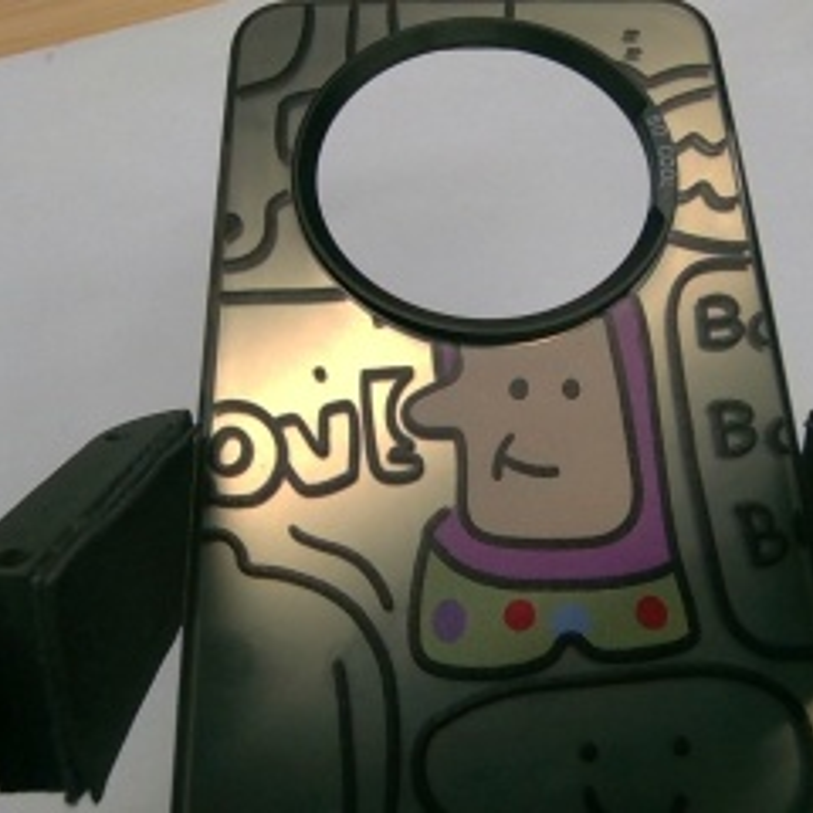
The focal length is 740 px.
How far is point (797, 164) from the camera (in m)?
0.288
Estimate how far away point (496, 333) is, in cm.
8.9
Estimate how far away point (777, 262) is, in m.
0.259
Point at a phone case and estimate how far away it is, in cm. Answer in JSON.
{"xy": [503, 618], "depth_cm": 7.9}
